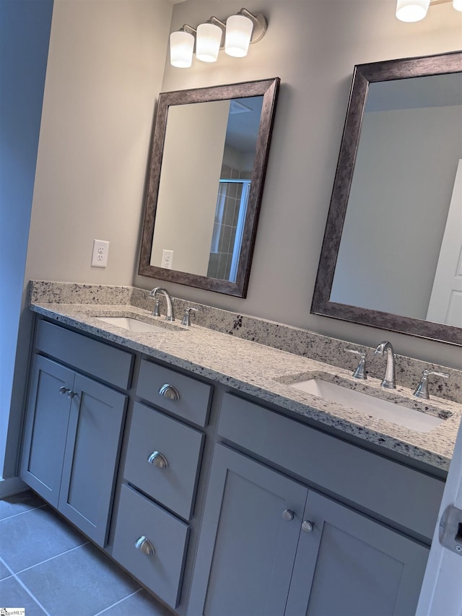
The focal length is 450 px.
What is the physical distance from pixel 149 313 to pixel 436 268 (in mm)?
1233

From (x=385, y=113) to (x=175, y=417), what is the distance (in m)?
1.18

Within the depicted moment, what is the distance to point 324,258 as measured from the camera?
1598mm

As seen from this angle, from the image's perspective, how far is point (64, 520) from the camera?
1842mm

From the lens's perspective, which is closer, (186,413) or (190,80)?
(186,413)

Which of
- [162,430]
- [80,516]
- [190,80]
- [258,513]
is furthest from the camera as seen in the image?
[190,80]

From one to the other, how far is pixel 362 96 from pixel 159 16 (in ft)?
3.68

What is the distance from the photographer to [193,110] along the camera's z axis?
6.61 feet

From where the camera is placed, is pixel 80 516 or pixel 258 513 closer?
pixel 258 513

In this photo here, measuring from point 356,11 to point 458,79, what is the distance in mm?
467

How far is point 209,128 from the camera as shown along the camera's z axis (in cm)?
195

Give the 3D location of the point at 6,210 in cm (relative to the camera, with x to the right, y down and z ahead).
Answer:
(-94, -41, 190)

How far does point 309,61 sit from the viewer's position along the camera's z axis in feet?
5.47

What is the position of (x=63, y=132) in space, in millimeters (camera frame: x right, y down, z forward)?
(-678, -709, 1830)

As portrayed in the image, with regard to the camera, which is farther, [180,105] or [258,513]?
[180,105]

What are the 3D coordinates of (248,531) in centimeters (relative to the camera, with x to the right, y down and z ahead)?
(5, 57, 117)

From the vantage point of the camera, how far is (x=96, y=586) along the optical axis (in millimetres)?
1523

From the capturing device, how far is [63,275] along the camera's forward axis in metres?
1.94

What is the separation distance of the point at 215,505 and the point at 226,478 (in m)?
0.09

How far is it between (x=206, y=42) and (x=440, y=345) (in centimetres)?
148

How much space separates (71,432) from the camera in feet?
5.56

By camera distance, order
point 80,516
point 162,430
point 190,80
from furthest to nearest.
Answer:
point 190,80
point 80,516
point 162,430

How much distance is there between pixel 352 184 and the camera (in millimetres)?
1539
